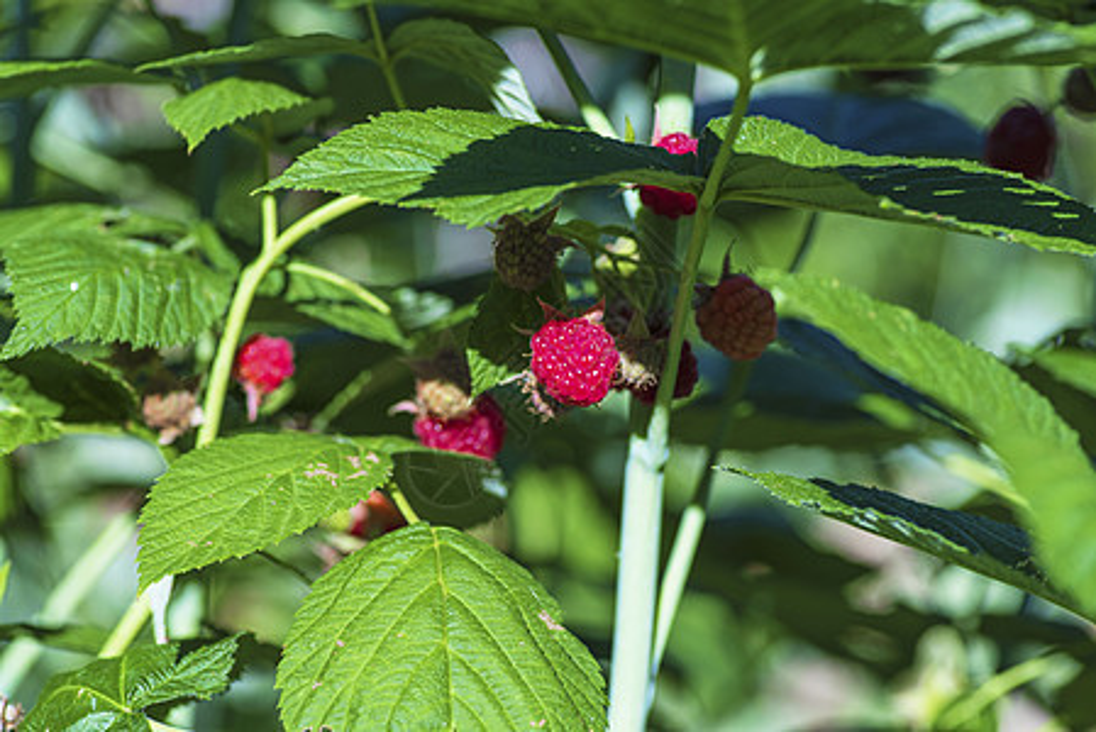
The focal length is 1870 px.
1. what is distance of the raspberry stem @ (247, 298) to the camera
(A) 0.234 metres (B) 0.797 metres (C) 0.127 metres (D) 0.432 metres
(D) 0.432 metres
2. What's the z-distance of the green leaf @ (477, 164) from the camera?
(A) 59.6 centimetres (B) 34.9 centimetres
(B) 34.9 centimetres
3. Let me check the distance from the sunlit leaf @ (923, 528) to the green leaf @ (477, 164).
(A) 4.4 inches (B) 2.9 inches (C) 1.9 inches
(A) 4.4 inches
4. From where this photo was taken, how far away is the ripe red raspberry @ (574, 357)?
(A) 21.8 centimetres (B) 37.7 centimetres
(B) 37.7 centimetres
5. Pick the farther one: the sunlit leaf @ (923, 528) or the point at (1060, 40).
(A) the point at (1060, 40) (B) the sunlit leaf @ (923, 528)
(B) the sunlit leaf @ (923, 528)
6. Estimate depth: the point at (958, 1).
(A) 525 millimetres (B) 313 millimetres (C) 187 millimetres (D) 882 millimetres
(B) 313 millimetres
